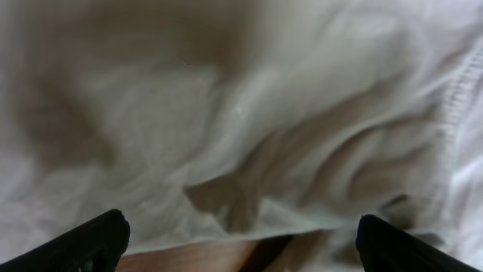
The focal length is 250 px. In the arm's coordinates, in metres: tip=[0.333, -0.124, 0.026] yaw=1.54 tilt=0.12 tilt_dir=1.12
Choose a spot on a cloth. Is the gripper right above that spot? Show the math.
Cloth: pixel (245, 119)
Spot straight below the gripper: (233, 167)
Gap right in the picture ≈ 0.005 m
Gap up in the picture ≈ 0.028 m
Picture right, in the arm's axes = (cos(yaw), sin(yaw)) = (cos(1.54), sin(1.54)) = (0.031, 1.000)
Picture up, in the arm's axes = (-sin(yaw), cos(yaw)) = (-1.000, 0.031)
Move = gap right * picture right + gap up * picture up = 0.005 * (0.031, 1.000) + 0.028 * (-1.000, 0.031) = (-0.028, 0.006) m
New position = tip + move = (0.333, -0.124) + (-0.028, 0.006) = (0.305, -0.118) m
Length of the move = sqrt((-0.028)^2 + 0.006^2) = 0.029 m
Lined up (within 0.02 m)? 0.029 >= 0.02, so no
